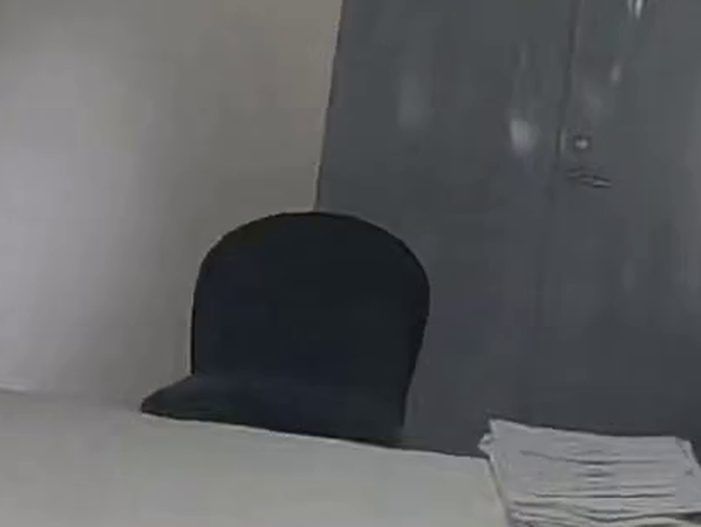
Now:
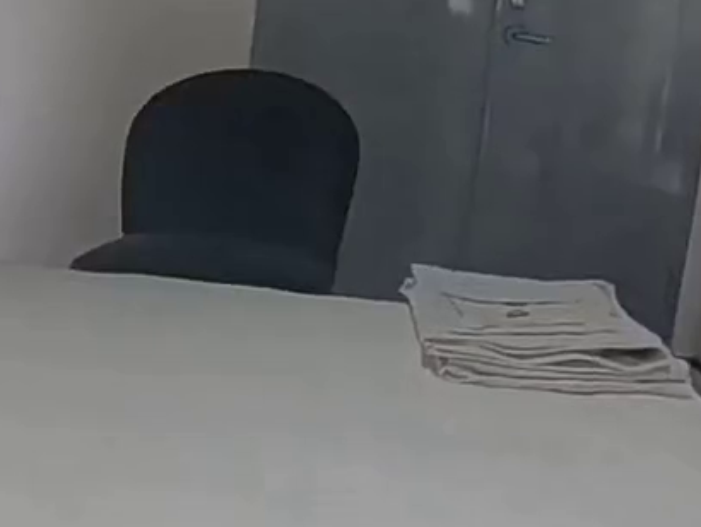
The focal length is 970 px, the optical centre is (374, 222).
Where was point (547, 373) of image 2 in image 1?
out of view
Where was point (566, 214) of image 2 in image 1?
[626, 356]
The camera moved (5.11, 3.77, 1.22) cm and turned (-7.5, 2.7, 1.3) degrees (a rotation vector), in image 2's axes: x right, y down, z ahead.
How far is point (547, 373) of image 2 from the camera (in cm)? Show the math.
Same point in image 1: out of view, so can't triangulate
Depth by eye ≈ 104.6 cm
